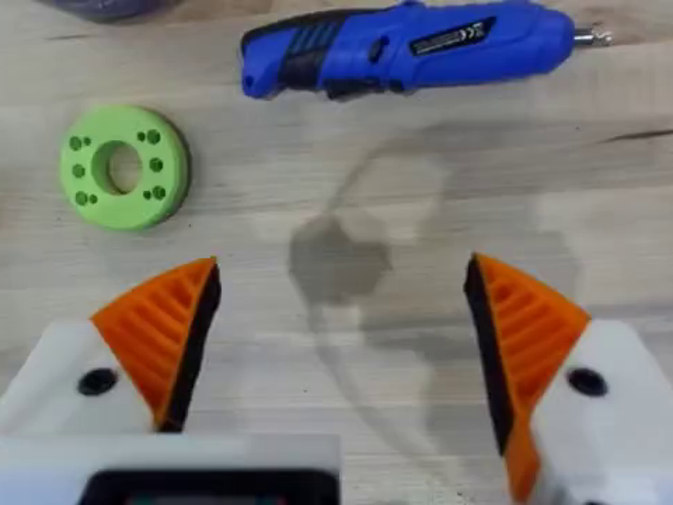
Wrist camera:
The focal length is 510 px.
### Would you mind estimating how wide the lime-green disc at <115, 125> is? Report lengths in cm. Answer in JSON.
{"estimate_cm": 9.0}

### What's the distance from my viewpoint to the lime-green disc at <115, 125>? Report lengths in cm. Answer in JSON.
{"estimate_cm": 35.4}

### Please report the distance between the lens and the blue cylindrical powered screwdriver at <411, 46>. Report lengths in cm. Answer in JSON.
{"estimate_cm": 30.6}

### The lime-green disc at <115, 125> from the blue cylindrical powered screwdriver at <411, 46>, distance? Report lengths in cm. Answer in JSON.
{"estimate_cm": 20.6}

